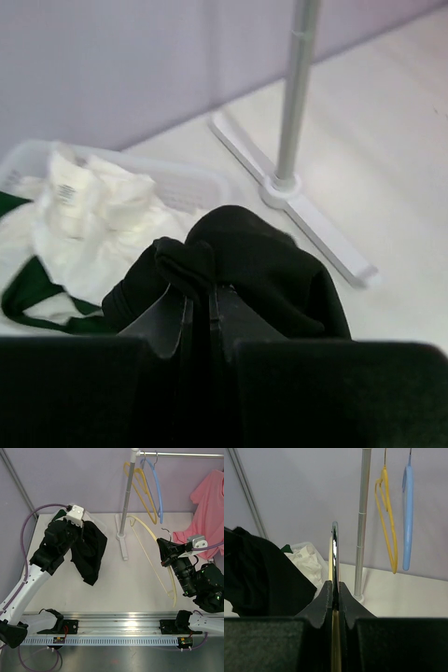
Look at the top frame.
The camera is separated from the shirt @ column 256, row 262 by 13.8 cm.
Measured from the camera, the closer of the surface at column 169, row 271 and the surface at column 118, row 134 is the surface at column 169, row 271.
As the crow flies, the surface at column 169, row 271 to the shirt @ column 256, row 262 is 3.8 cm.
